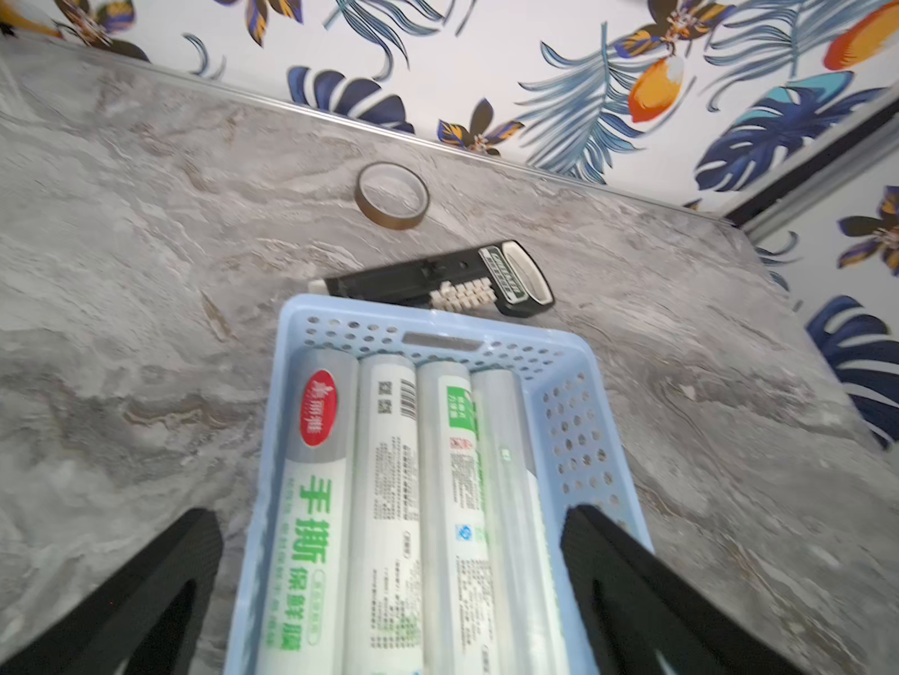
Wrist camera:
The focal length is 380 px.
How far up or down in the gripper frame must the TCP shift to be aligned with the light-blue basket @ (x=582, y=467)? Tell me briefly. The gripper should go 0.144 meters down.
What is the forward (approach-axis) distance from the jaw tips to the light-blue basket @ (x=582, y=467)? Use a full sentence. Along the gripper's pointing direction, the light-blue basket lies ahead of the fingertips by 0.155 meters.
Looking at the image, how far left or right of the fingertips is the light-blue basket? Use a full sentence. The horizontal offset in the image from the tool tip to the light-blue basket is 0.150 meters to the right.
